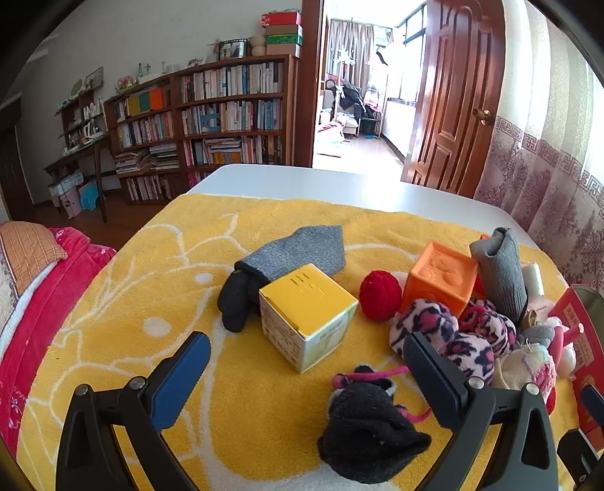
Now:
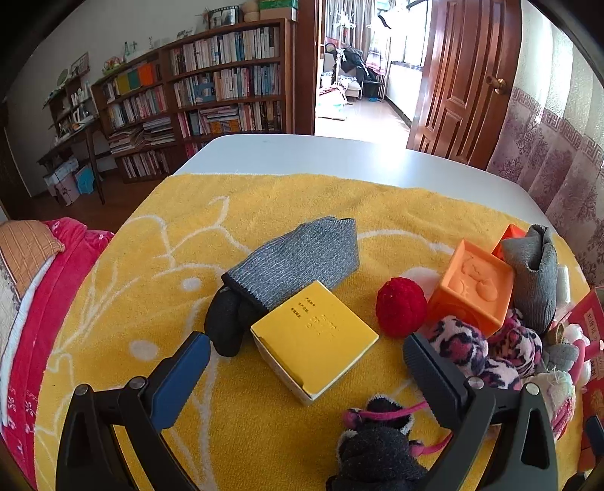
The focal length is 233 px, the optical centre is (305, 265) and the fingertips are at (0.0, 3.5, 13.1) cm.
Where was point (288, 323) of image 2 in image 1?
[288, 288]
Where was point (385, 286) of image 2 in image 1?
[366, 277]
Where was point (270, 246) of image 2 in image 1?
[274, 243]
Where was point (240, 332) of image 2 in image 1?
[247, 307]
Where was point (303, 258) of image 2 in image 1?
[300, 251]
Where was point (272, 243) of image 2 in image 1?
[276, 241]
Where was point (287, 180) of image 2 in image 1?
[287, 203]
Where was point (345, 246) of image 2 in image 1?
[334, 245]
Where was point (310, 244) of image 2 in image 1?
[306, 241]
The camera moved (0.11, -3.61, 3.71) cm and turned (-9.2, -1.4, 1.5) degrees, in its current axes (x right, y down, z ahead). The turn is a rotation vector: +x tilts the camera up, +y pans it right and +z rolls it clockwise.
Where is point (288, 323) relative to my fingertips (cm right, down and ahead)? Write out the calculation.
Same point in image 1: (288, 288)
Lens distortion: small
Corrected for the turn = (288, 288) rotated by (9.2, 1.4, -1.5) degrees = (294, 251)
Parallax in y = 251 - 323 = -72 px
Pixels from centre = 251 - 265 = -14 px
Depth = (focal length * move down - pixels from centre * move ahead) / parallax = (233 * (-3.61) - (-14) * 3.71) / (-72) = (-841.13 - (-51.94)) / (-72) = -789.19 / (-72) = 11.0 cm
Right of the camera = (x - centre x) * depth / focal length = (288 - 305) * 11.0 / 233 = -0.8 cm
Down from the camera = (y - centre y) * depth / focal length = (323 - 265) * 11.0 / 233 = 2.7 cm
From the fingertips = (right, down, depth) - fingertips = (-0.8, 2.7, 11.0) - (0.0, 3.5, 13.1) = (-0.8, -0.8, -2.1) cm
Between the fingers? maybe
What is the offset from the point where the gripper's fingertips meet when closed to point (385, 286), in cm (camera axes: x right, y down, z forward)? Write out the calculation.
Same point in image 1: (366, 277)
Lens distortion: small
Corrected for the turn = (366, 277) rotated by (9.2, 1.4, -1.5) degrees = (372, 238)
Parallax in y = 238 - 286 = -48 px
Pixels from centre = 238 - 265 = -27 px
Depth = (focal length * move down - pixels from centre * move ahead) / parallax = (233 * (-3.61) - (-27) * 3.71) / (-48) = (-841.13 - (-100.17)) / (-48) = -740.96 / (-48) = 15.4 cm
Right of the camera ≈ 5.5 cm
Down from the camera ≈ 1.4 cm
From the fingertips = (right, down, depth) - fingertips = (5.5, 1.4, 15.4) - (0.0, 3.5, 13.1) = (5.5, -2.1, 2.3) cm
Between the fingers? no
